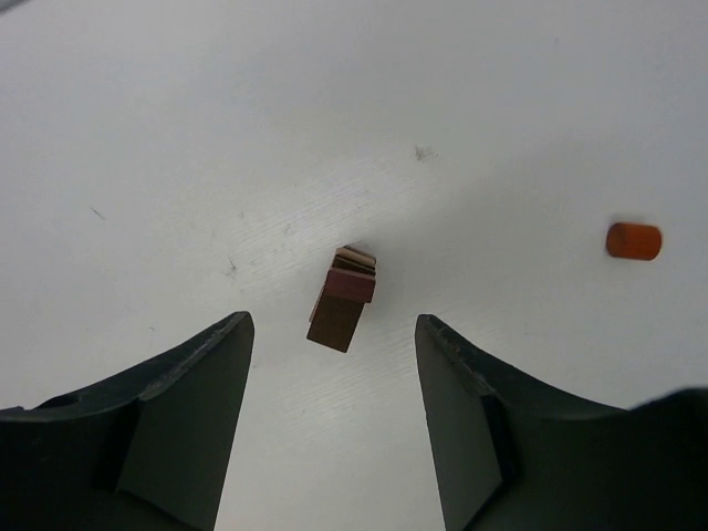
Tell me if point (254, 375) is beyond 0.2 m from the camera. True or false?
true
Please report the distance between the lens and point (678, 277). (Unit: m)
Point (678, 277) sits about 0.363 m away.
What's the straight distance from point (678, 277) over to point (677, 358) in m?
Looks like 0.071 m.
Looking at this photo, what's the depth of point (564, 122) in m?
It's about 0.357 m away.
